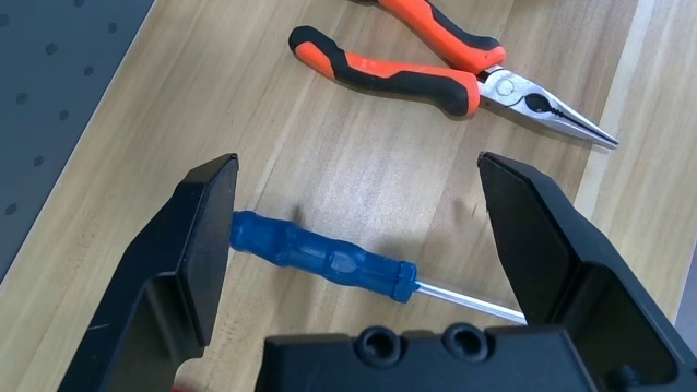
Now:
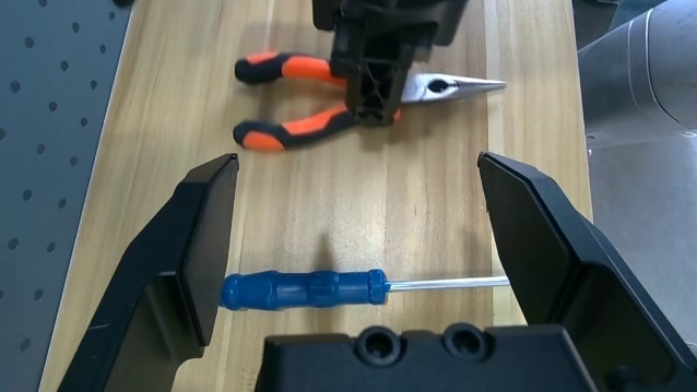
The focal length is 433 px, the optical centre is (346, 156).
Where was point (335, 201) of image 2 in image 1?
[387, 168]
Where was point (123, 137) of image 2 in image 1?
[174, 18]
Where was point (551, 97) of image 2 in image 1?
[682, 134]
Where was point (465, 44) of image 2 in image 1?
[600, 35]
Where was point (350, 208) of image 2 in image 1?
[400, 181]
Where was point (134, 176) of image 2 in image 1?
[174, 66]
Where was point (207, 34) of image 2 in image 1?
out of view
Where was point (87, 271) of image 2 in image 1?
[96, 152]
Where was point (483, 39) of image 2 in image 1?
[623, 38]
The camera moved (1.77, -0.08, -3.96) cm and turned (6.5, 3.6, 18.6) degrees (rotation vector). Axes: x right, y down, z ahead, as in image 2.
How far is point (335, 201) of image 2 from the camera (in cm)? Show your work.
Match in image 1: (387, 168)
Lens distortion: small
Without the rotation = (387, 168) rotated by (-6.5, -3.6, -18.6) degrees = (370, 207)
Disparity in x = 370 - 335 = 35 px
Pixels from centre = 370 - 346 = 24 px
Depth = (focal length · move right - pixels from centre · move ahead) / disparity = (433 · 1.77 - 24 · (-3.96)) / 35 = (766.41 - (-95.04)) / 35 = 861.45 / 35 = 24.6 cm
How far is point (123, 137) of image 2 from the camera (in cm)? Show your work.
Match in image 1: (174, 18)
Lens distortion: small
Without the rotation = (174, 18) rotated by (-6.5, -3.6, -18.6) degrees = (118, 132)
Disparity in x = 118 - 123 = -5 px, too small to triangulate
Depth by eye ≈ 27.7 cm
